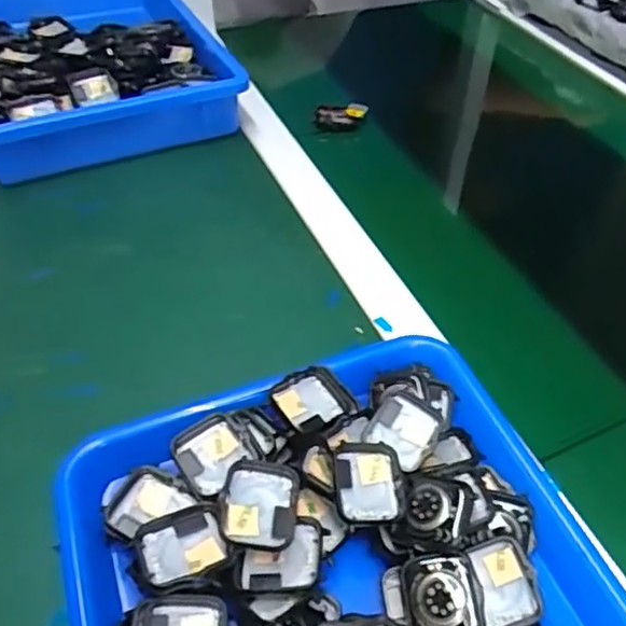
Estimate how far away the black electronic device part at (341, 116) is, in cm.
67.1
